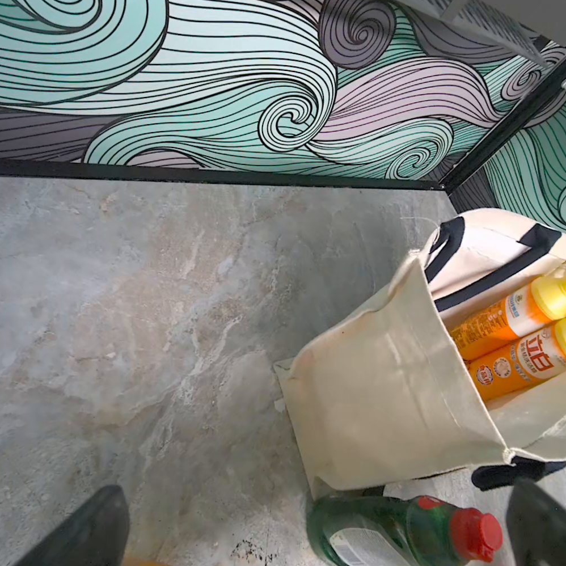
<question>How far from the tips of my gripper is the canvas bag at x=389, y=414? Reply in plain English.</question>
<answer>Straight-line range from the fingertips to the canvas bag at x=389, y=414: 0.233 meters.</answer>
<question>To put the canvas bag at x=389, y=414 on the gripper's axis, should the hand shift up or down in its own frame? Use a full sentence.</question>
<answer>For pointing at the canvas bag at x=389, y=414, the required vertical shift in the gripper's own frame is down.</answer>
